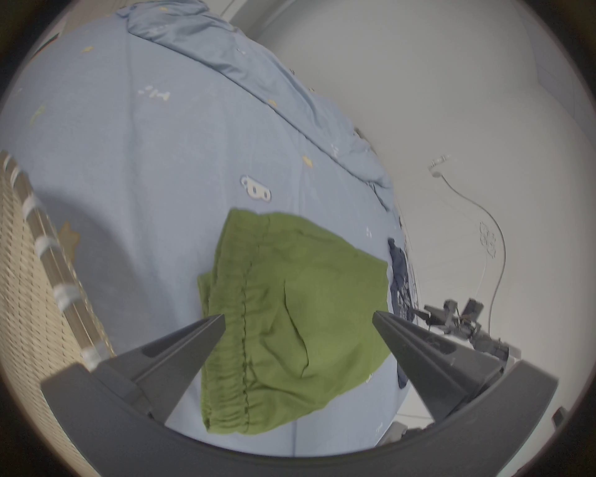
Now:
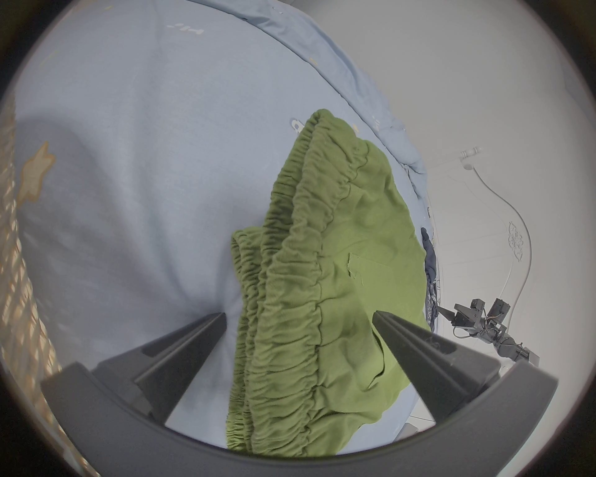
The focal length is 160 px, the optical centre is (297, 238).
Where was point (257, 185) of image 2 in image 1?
[213, 241]
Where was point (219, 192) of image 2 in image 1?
[189, 250]
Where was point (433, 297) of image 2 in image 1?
[406, 301]
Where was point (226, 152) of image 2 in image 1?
[191, 221]
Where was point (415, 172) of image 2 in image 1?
[381, 186]
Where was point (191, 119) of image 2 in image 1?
[166, 198]
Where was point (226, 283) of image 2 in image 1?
[197, 306]
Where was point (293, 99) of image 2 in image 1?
[245, 155]
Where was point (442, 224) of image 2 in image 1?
[414, 232]
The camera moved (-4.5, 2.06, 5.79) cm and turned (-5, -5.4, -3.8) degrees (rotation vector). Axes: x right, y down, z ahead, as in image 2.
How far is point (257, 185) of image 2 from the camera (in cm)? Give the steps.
Same point in image 1: (213, 241)
Lens distortion: too large to triangulate
Estimated depth ≈ 10.6 cm
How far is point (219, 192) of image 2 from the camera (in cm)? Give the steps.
Same point in image 1: (189, 250)
Lens distortion: too large to triangulate
Estimated depth ≈ 8.8 cm
